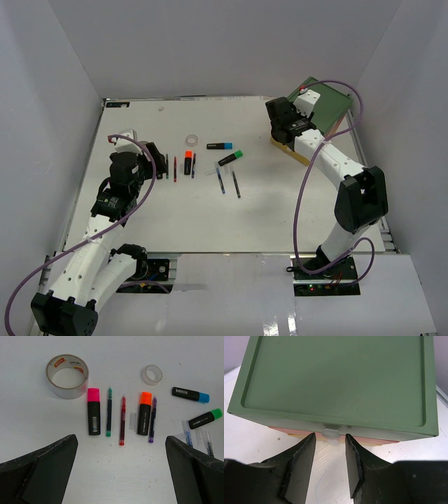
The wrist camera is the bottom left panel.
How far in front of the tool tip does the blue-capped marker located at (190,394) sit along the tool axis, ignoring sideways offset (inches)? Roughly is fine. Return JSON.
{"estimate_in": 10}
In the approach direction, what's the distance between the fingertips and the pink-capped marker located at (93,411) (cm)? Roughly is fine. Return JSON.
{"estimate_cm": 15}
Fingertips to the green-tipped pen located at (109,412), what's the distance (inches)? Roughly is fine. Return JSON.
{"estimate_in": 9}
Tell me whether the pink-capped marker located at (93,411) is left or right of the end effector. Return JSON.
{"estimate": "left"}
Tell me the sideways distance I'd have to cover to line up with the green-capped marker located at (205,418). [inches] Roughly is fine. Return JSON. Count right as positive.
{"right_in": 8}
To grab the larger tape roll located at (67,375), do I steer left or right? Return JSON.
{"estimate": "left"}
